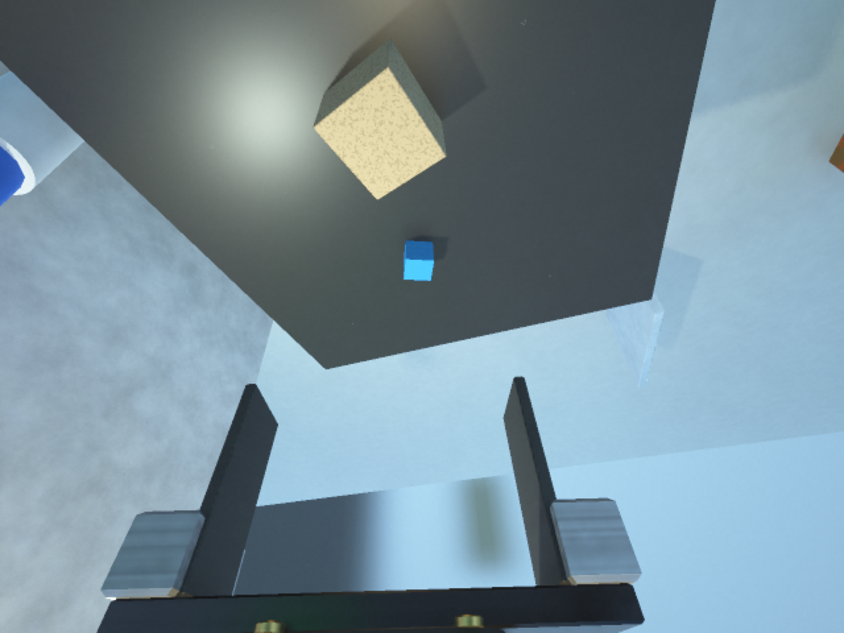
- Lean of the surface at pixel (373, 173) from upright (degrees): 90
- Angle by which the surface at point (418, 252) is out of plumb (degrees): 1
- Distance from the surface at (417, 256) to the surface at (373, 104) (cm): 22
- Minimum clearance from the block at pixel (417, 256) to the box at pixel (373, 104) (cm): 12
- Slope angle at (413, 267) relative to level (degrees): 1
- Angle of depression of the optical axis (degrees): 39
